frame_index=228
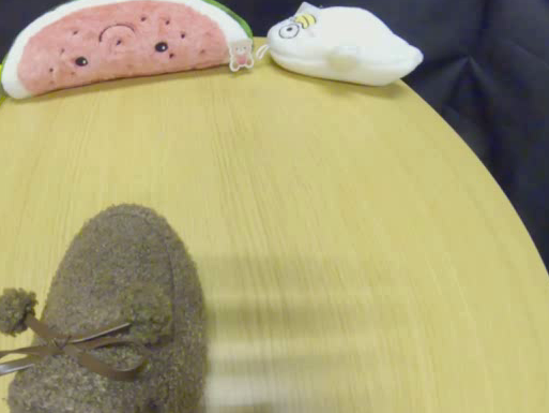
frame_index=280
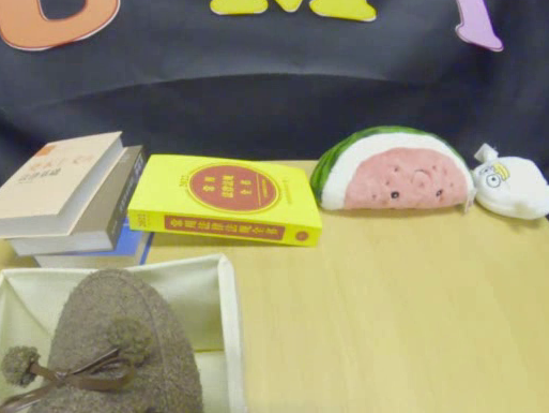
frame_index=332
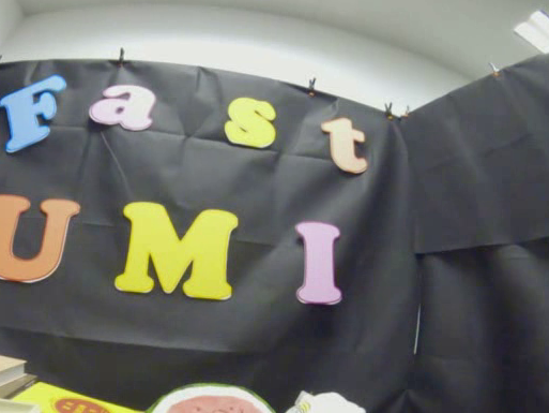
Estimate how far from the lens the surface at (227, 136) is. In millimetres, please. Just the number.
1262

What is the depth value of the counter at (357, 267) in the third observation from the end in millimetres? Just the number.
234

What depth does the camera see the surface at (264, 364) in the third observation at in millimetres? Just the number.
977

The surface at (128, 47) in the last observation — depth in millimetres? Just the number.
1357

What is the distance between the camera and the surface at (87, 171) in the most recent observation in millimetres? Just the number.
1044

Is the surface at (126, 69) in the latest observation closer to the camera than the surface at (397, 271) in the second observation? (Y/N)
N.

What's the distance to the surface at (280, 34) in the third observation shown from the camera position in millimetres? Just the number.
1628

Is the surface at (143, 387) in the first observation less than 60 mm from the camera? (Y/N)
N.

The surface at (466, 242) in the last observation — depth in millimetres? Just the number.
1077

